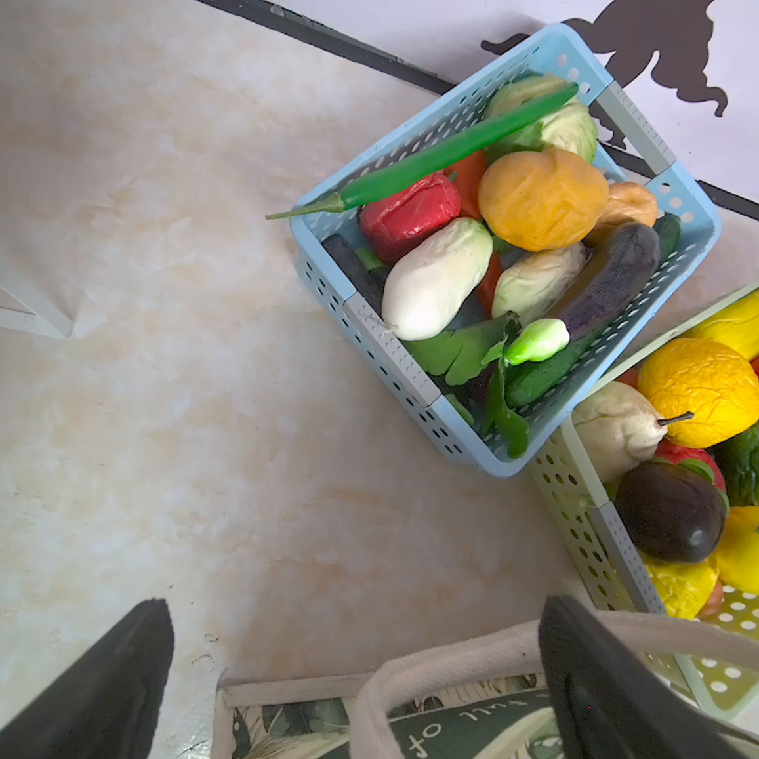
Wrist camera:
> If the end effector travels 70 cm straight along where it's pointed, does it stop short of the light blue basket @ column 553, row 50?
no
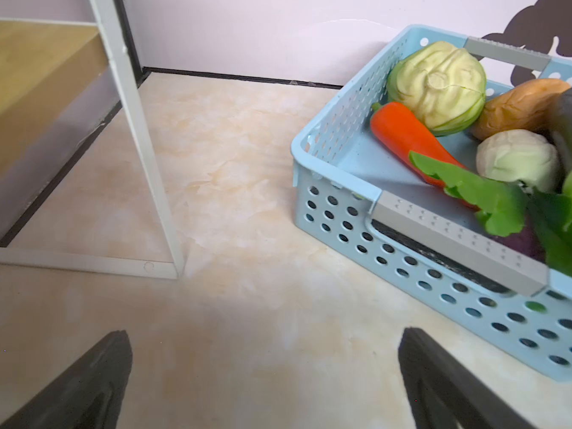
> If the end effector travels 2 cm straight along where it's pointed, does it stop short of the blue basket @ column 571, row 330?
yes
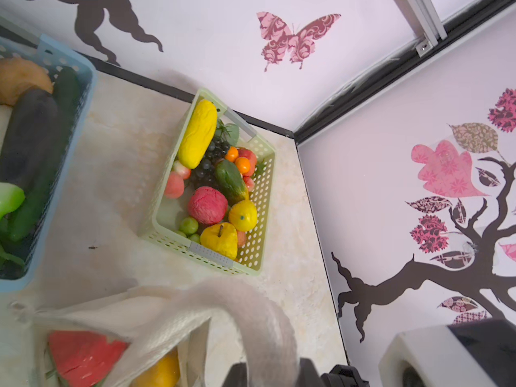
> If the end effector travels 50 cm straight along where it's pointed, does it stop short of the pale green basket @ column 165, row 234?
no
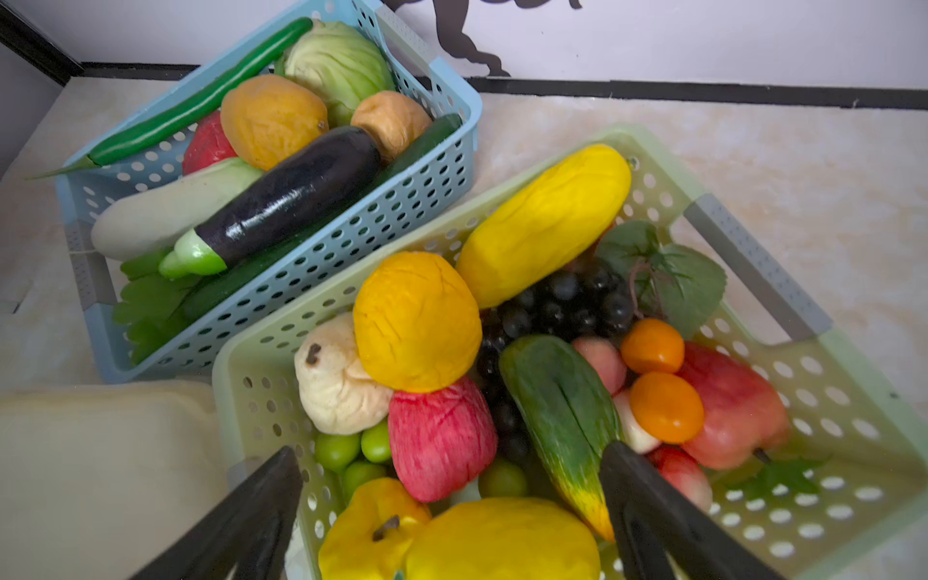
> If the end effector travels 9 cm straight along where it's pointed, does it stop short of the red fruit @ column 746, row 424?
no
